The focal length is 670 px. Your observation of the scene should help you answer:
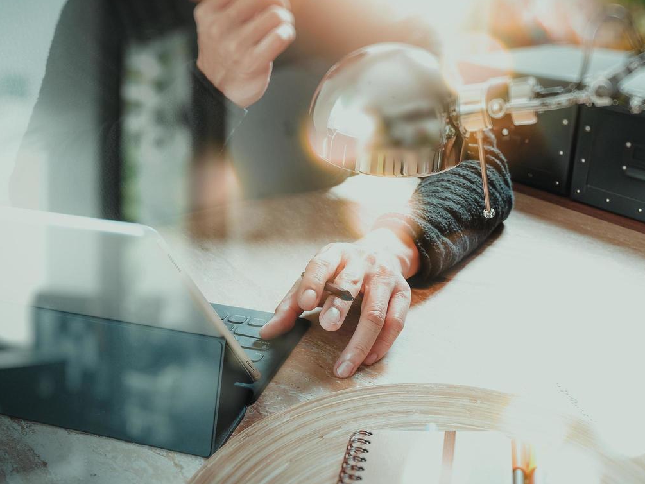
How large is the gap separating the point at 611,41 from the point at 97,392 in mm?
1622

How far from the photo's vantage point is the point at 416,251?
962 millimetres

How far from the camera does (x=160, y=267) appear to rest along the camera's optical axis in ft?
1.83

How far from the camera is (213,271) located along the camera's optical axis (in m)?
0.99

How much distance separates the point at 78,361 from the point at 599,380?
21.5 inches

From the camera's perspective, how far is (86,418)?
25.8 inches

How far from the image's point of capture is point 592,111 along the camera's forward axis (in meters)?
1.19

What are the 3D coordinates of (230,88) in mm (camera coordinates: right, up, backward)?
(-173, 291, -1290)

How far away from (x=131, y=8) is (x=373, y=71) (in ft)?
3.27

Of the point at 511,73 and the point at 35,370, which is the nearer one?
the point at 35,370

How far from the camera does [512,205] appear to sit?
47.5 inches

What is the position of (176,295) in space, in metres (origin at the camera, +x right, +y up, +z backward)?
(-0.13, -0.05, -0.61)

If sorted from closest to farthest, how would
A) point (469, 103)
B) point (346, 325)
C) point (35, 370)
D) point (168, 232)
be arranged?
point (469, 103)
point (35, 370)
point (346, 325)
point (168, 232)

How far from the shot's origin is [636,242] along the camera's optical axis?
1.09 m

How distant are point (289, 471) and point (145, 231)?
236 millimetres

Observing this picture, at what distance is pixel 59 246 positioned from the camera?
21.4 inches

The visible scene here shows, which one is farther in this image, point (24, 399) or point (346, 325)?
point (346, 325)

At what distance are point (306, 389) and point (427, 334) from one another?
0.19 meters

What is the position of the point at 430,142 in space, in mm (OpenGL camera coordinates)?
(91, 84, -564)

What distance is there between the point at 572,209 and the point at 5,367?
0.98 meters

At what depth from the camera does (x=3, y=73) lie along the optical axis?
4.04 ft

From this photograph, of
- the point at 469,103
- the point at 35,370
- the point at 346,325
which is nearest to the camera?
the point at 469,103

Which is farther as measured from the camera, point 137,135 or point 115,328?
point 137,135
